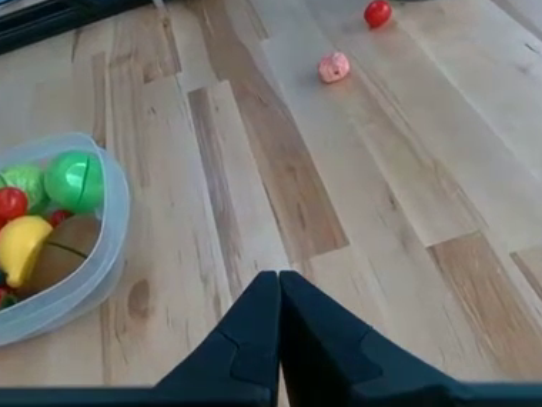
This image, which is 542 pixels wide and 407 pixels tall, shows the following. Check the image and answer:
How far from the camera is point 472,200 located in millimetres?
332

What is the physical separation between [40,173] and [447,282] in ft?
1.014

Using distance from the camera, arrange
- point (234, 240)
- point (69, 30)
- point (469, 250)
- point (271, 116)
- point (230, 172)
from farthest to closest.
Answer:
point (69, 30) → point (271, 116) → point (230, 172) → point (234, 240) → point (469, 250)

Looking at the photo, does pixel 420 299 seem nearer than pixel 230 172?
Yes

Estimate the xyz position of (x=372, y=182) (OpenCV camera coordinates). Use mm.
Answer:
(76, -16, 357)

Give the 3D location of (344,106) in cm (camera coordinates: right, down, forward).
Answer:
(6.4, -8.6, 41.8)

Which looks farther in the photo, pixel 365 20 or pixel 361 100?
pixel 365 20

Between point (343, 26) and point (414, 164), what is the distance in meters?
0.213

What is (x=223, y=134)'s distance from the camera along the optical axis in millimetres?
423

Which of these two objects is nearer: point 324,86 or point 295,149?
point 295,149

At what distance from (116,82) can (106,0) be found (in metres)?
0.170

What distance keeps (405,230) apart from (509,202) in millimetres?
72

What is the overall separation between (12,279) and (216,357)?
295 mm

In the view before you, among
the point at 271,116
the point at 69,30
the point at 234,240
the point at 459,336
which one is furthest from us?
the point at 69,30

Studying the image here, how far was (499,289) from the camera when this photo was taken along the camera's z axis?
28.8 cm

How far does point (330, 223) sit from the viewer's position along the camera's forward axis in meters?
0.339

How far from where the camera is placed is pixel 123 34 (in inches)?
22.89

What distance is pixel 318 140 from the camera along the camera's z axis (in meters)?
0.396

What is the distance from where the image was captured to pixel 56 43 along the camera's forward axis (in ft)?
1.979

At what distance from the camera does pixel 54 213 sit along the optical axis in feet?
1.145

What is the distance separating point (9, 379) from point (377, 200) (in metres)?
0.286

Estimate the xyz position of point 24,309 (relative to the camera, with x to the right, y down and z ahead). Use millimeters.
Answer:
(-151, 65, 273)

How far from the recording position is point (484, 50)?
433 mm
